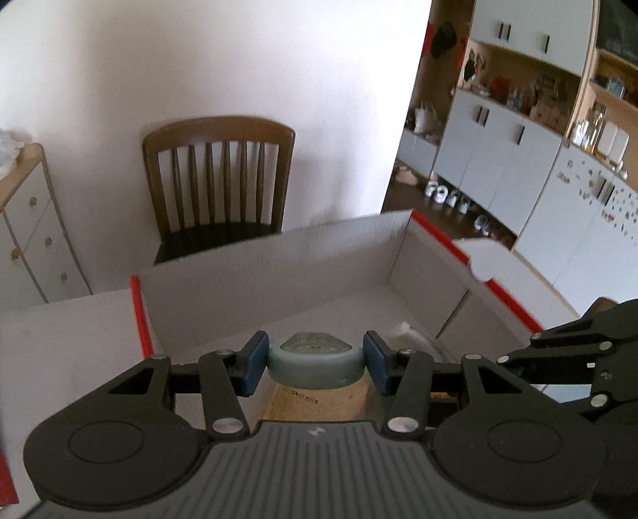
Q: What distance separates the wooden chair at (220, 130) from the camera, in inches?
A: 30.5
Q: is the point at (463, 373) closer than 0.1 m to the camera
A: Yes.
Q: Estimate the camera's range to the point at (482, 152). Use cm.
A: 187.6
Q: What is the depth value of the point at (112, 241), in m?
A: 0.850
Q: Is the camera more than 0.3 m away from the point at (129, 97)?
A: Yes.
